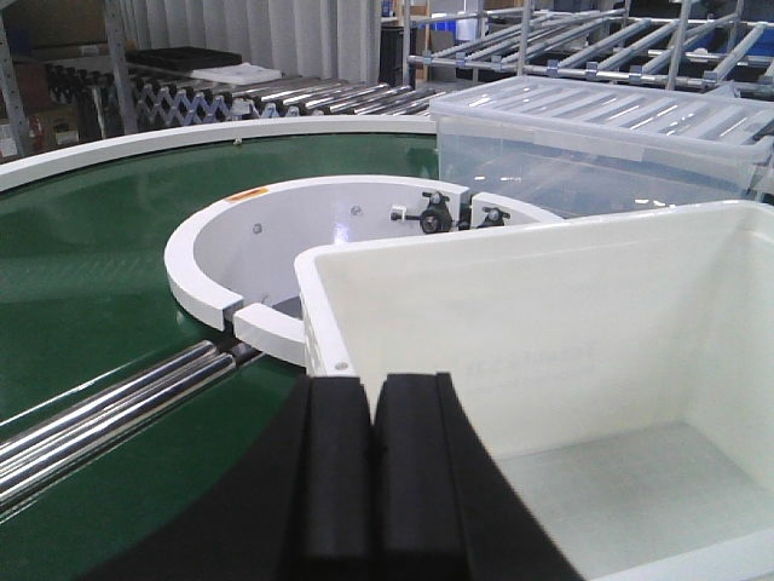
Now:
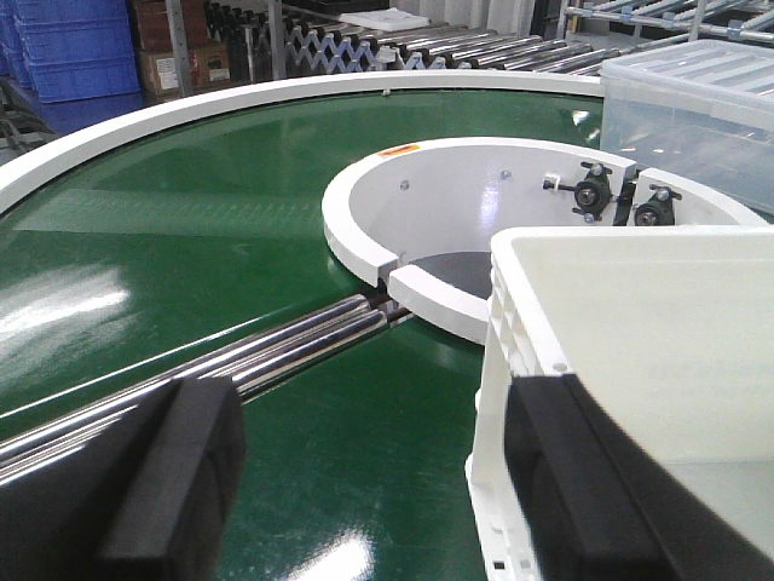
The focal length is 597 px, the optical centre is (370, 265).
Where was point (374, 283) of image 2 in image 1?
[220, 327]
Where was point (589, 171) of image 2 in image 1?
[430, 200]
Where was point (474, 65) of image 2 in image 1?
[326, 112]
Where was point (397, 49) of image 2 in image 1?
[251, 101]
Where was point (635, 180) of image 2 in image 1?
[470, 205]
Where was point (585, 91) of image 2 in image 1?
[428, 130]
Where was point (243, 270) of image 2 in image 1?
[78, 331]
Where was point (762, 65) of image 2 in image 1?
[567, 94]
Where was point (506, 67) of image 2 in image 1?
[356, 112]
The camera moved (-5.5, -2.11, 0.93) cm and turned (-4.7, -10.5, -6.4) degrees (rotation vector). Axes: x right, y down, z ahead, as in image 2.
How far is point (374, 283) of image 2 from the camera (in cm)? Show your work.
In image 1: (220, 327)
Lens distortion: small
With the camera's turn undone = (220, 327) rotated by (4.7, 10.5, 6.4) degrees = (330, 266)
Parallax in x = 330 - 374 = -44 px
Pixels from centre = 330 - 370 = -40 px
Depth = (focal length * move right - pixels from centre * move ahead) / parallax = (597 * (-5.5) - (-40) * 0.93) / (-44) = (-3283.5 - (-37.2)) / (-44) = -3246.3 / (-44) = 73.8 cm
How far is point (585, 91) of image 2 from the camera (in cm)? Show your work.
In image 1: (428, 130)
Lens distortion: small
With the camera's turn undone = (428, 130) rotated by (4.7, 10.5, 6.4) degrees = (563, 85)
Parallax in x = 563 - 585 = -22 px
Pixels from centre = 563 - 370 = 193 px
Depth = (focal length * move right - pixels from centre * move ahead) / parallax = (597 * (-5.5) - 193 * 0.93) / (-22) = (-3283.5 - 179.49) / (-22) = -3462.99 / (-22) = 157.4 cm
